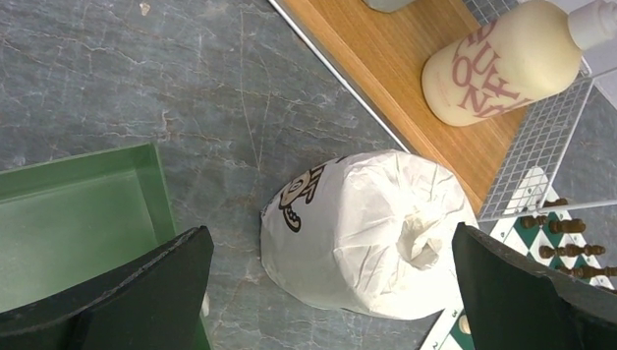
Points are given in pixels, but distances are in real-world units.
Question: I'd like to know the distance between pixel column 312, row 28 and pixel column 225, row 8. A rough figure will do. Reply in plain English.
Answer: 72 mm

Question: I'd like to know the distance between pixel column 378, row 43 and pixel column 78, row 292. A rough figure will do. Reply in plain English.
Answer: 346 mm

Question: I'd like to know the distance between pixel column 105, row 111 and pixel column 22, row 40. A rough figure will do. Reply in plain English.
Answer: 59 mm

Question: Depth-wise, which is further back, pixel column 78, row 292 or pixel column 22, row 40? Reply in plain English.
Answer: The farther one is pixel column 22, row 40.

